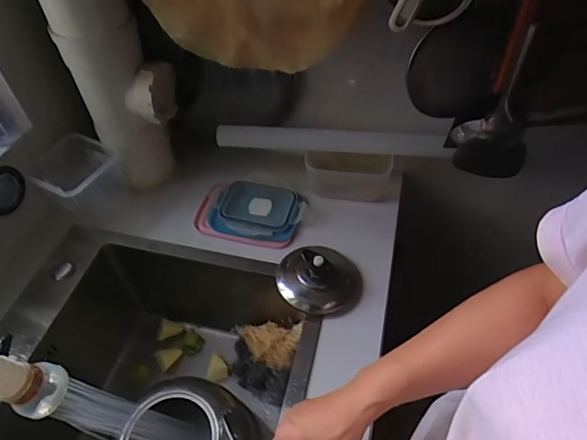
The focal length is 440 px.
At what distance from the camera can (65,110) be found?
27.55 inches

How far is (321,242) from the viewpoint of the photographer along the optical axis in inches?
27.70

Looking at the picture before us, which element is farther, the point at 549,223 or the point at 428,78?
the point at 428,78

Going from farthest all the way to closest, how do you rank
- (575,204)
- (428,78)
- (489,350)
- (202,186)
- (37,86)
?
(202,186) → (37,86) → (428,78) → (489,350) → (575,204)

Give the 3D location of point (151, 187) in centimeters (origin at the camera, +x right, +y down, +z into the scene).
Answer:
(-25.1, -5.8, 76.8)

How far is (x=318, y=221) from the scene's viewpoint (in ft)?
2.406

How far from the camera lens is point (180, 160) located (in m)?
0.881

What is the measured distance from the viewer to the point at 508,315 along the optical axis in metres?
0.391

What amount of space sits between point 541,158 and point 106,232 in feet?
2.333

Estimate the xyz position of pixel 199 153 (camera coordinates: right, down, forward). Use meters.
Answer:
(-0.187, -0.133, 0.863)

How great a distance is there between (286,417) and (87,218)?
1.625 feet

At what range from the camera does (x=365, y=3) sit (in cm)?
51.0

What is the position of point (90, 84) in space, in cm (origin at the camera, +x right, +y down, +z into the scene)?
(-30.0, -20.1, 64.1)

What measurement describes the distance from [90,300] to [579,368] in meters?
0.923

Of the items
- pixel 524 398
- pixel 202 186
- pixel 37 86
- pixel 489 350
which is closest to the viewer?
pixel 524 398

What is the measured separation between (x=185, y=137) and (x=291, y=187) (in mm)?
231

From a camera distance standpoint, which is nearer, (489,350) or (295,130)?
(489,350)

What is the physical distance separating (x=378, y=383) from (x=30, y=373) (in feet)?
0.991

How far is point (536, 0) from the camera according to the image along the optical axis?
482mm

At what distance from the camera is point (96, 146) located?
743 millimetres

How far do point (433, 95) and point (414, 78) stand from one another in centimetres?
3.5
